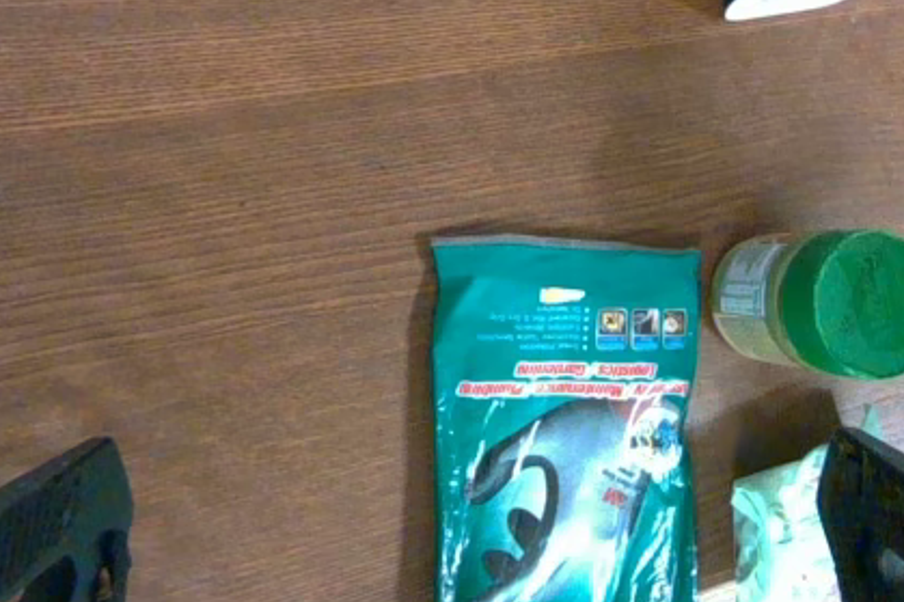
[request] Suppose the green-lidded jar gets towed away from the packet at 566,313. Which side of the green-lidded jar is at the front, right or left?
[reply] right
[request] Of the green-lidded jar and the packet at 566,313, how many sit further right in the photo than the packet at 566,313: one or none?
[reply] one
